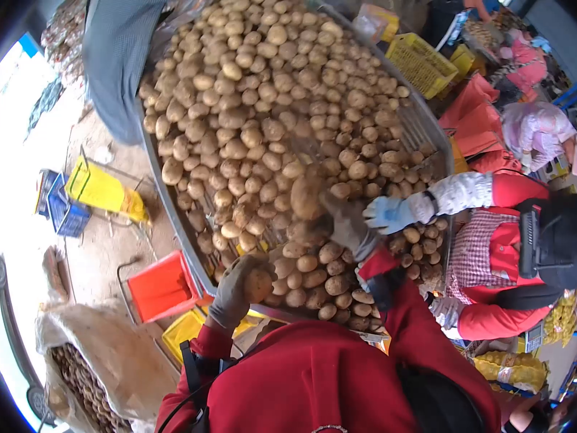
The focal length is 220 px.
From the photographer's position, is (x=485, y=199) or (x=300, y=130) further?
(x=300, y=130)

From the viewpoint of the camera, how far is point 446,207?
48.2 cm

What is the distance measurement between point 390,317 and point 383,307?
3.7 cm

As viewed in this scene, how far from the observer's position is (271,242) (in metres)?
0.64

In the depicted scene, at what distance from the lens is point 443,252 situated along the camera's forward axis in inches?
25.28

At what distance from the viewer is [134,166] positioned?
1464mm

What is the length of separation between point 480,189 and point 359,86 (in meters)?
0.52

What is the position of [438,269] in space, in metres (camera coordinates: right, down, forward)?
(0.521, 0.185, 0.626)

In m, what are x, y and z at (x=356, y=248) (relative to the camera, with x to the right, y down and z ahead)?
(0.132, 0.063, 0.417)

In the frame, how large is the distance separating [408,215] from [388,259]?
0.20m

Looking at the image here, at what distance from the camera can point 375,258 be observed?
0.40 metres

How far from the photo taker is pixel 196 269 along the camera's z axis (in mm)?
560

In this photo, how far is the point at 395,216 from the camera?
1.747ft

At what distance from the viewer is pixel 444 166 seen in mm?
687

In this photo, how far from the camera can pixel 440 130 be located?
0.67m

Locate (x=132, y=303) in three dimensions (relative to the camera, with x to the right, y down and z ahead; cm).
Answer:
(-60.2, 32.8, 64.4)

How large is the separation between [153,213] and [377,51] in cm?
173.7

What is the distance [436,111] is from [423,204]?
2.28m

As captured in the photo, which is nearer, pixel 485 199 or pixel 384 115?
pixel 485 199

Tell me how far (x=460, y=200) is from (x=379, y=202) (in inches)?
9.39
